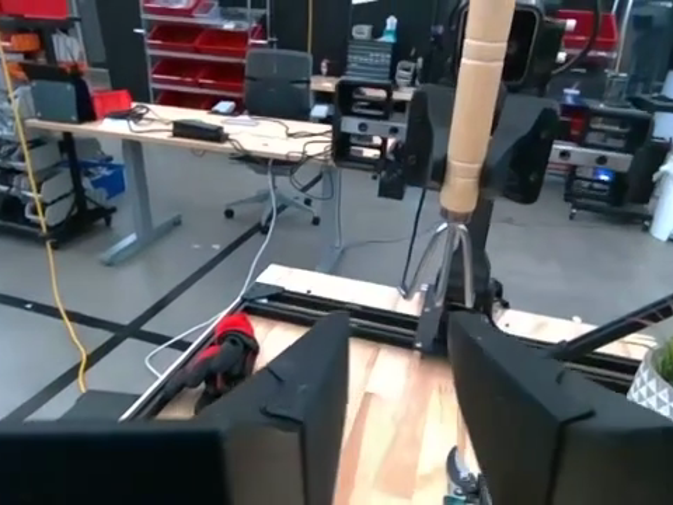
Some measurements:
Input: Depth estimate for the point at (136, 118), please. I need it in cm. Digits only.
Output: 245.5
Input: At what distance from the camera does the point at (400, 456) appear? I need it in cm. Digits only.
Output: 55.4
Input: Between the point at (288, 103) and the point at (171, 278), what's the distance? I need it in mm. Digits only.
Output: 1483
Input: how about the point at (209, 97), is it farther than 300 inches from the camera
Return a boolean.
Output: false
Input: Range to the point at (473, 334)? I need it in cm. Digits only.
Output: 8.9
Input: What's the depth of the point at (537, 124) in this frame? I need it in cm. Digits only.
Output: 23.5
